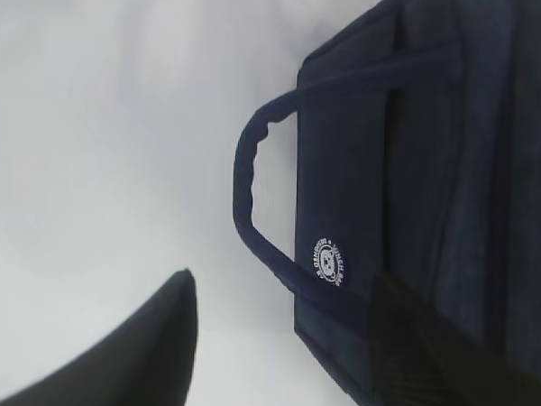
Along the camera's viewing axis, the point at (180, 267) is thirty-six centimetres out.
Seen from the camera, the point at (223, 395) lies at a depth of thirty-seven centimetres.
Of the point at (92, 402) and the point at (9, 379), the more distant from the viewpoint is the point at (9, 379).
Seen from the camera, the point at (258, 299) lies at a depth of thirty-seven centimetres.
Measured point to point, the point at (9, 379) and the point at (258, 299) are twenty centimetres apart.
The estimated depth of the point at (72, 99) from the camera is thirty-five centimetres.
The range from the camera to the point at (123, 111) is thirty-five centimetres.
